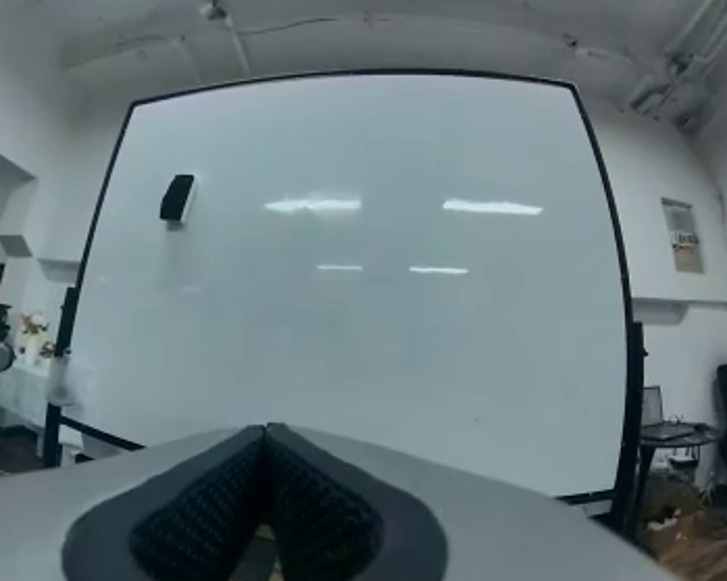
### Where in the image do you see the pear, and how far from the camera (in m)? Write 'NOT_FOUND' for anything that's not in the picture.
NOT_FOUND

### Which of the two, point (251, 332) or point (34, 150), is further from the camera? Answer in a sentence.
Of the pair point (251, 332) and point (34, 150), the one farther out is point (34, 150).

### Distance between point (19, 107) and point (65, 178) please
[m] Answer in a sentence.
Point (19, 107) and point (65, 178) are 0.743 metres apart.

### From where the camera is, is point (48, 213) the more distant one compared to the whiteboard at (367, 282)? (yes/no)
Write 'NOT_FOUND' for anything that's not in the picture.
Yes

